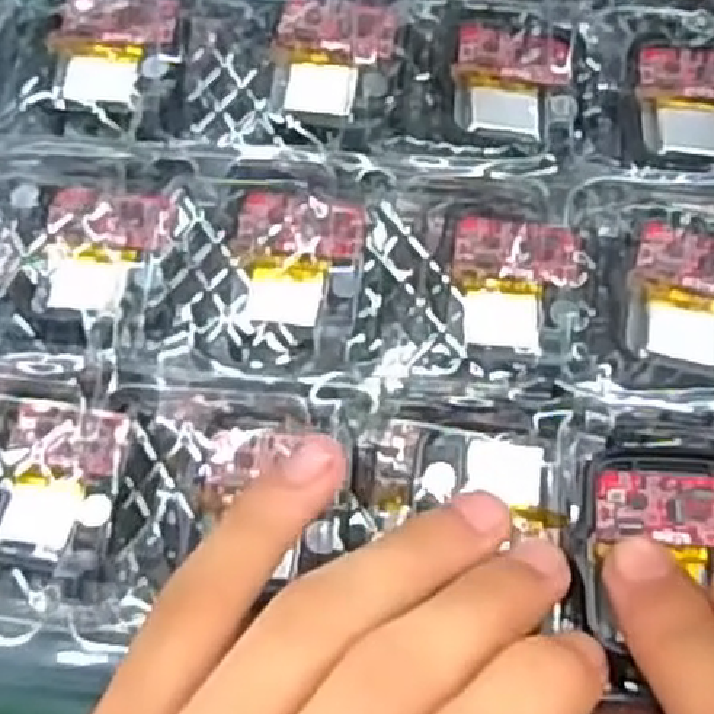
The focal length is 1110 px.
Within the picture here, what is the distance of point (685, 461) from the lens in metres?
0.233

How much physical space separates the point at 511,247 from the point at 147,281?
8.6 centimetres

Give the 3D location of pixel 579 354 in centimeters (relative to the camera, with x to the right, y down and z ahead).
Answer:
(5.0, -0.1, 24.8)

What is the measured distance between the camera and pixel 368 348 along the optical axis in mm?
253

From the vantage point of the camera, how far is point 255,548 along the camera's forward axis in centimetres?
22.1

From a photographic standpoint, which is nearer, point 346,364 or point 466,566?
point 466,566

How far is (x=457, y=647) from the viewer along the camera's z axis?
199mm

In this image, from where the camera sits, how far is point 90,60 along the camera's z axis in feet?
0.950

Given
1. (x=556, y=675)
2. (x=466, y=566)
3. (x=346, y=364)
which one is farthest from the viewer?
(x=346, y=364)

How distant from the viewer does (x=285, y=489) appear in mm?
224

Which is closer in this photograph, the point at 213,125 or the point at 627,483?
the point at 627,483

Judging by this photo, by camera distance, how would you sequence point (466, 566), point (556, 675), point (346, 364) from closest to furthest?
point (556, 675)
point (466, 566)
point (346, 364)

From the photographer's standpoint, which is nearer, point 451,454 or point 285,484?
point 285,484

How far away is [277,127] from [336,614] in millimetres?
122

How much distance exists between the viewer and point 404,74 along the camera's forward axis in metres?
0.279

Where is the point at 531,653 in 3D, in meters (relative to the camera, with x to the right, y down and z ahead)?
(0.031, 0.051, 0.195)

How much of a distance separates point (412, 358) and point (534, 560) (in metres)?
0.054

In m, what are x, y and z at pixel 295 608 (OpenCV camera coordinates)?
(-0.011, 0.046, 0.211)

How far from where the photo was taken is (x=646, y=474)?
0.233m

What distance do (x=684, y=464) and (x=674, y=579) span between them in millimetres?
29

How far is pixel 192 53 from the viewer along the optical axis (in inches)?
11.12

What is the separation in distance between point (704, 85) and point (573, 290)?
0.074 metres

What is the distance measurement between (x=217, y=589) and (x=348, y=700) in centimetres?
3.8
